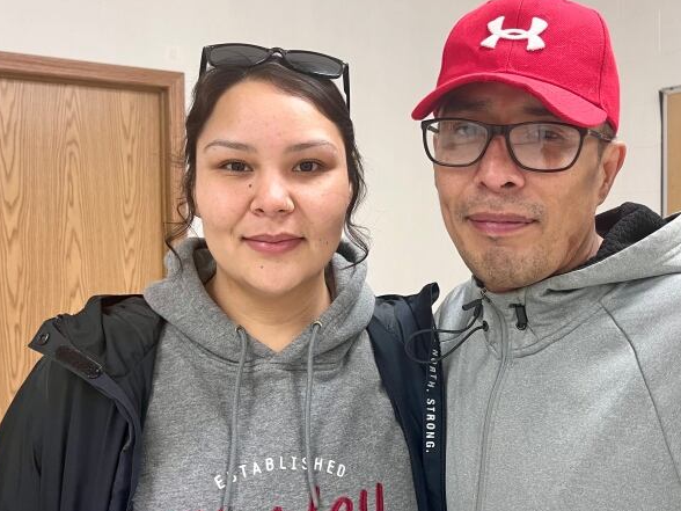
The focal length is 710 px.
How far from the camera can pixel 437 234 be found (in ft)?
11.1

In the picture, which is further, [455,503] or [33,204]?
[33,204]

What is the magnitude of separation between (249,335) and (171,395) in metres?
0.16

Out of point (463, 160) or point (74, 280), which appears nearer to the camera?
point (463, 160)

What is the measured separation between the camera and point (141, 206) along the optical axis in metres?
2.72

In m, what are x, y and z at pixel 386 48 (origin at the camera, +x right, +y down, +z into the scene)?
(0.21, -0.93, 3.18)

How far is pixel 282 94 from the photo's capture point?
45.3 inches

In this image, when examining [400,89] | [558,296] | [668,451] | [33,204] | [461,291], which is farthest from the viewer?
[400,89]

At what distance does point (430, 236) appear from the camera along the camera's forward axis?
11.0 feet

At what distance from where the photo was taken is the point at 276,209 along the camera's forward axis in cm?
111

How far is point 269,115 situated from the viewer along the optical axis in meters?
1.13

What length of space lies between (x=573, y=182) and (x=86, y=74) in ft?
6.56

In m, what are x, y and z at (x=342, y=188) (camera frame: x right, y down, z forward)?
(0.00, -0.11, 1.18)

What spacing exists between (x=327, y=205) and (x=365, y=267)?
255mm

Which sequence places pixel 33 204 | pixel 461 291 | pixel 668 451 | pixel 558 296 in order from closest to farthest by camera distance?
pixel 668 451
pixel 558 296
pixel 461 291
pixel 33 204

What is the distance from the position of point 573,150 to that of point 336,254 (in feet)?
1.79

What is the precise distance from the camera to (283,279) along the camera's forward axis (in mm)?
1142

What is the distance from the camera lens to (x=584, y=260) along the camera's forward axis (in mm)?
1085

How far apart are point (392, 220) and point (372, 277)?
0.29 m

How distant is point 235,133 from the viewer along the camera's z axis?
3.70ft

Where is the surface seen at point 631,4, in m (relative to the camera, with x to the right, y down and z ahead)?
(1.30, -1.12, 3.10)

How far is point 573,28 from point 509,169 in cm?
24

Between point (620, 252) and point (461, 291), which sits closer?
point (620, 252)
